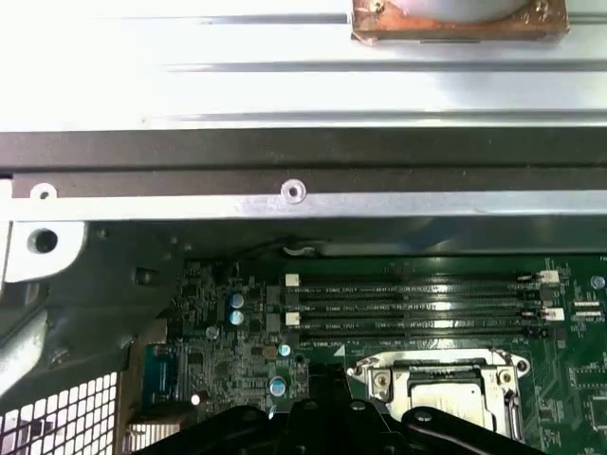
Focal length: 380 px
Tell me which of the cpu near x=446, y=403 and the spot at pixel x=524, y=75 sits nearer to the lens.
cpu near x=446, y=403
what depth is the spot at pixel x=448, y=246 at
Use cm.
20.6
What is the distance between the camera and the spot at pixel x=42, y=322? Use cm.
8.6
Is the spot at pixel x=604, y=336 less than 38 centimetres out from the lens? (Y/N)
Y.
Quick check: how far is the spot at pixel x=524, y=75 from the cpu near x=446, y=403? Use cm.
23.1
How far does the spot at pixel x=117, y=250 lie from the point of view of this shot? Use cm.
11.4
